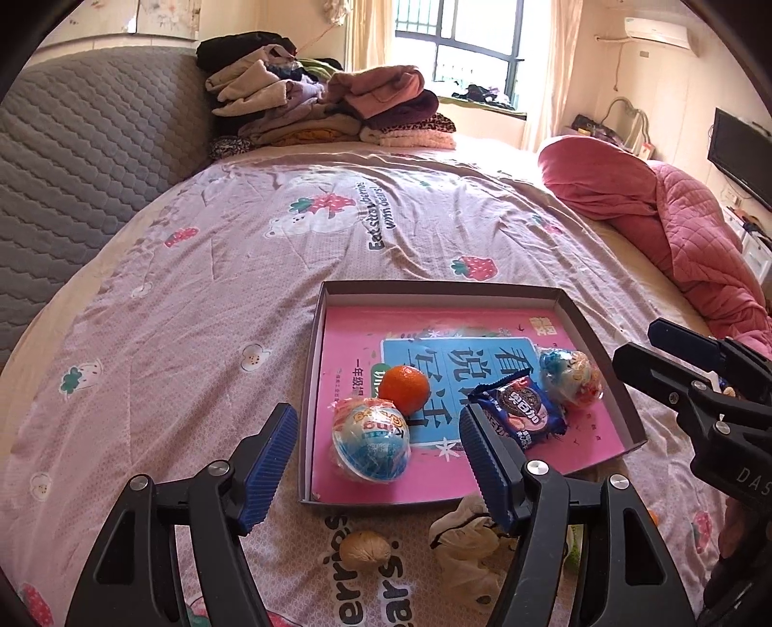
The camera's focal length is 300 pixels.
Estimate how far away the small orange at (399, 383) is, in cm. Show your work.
Physical size ≈ 3.9 cm
Endpoints: (385, 373), (425, 402)
Size in the image = √((425 − 385)² + (402 − 373)²) = 49 px
Depth = focal length × physical size ÷ size in the image = 300 × 3.9 ÷ 49 = 23.9 cm
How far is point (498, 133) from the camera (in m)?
2.243
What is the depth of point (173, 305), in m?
0.306
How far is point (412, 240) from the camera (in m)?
0.435
